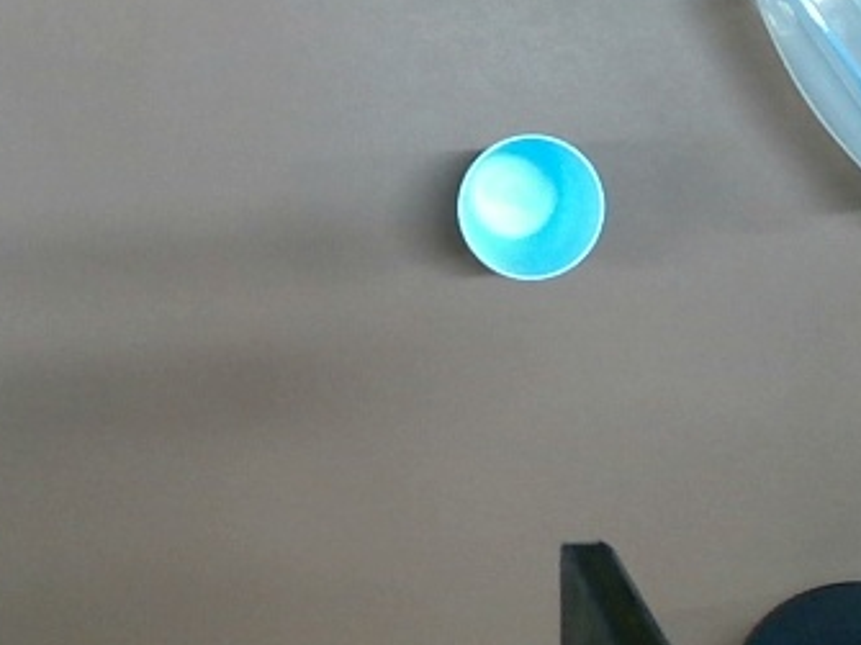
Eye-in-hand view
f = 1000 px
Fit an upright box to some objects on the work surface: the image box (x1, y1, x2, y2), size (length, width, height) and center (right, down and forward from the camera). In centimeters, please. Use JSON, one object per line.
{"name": "blue cup", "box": [457, 134, 607, 280], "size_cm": [8.2, 7.6, 4.4], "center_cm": [5.7, -6.8, 58.6]}

